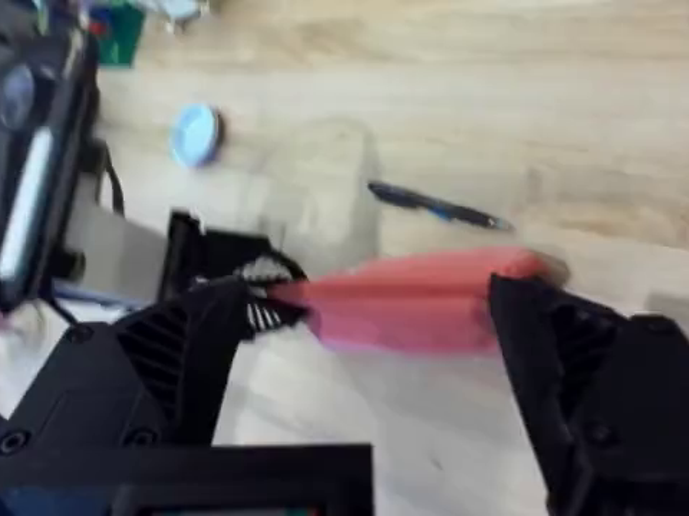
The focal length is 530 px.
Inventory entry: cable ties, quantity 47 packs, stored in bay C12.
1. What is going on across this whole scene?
Black gripper parts frame a pale wooden surface, with a reddish, soft-looking item stretched out between them. A dark pen-like object and a small round blue item lie on the surface beyond. The picture is blurry, and more dark equipment is visible on the left.
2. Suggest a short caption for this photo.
Robot gripper at work over a wooden table
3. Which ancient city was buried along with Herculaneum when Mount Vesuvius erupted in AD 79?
Pompeii was buried in that eruption.
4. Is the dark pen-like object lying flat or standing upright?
Lying flat
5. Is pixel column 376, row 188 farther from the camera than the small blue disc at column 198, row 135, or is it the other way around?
the small blue disc at column 198, row 135
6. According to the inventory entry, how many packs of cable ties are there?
There are 47 packs of cable ties.
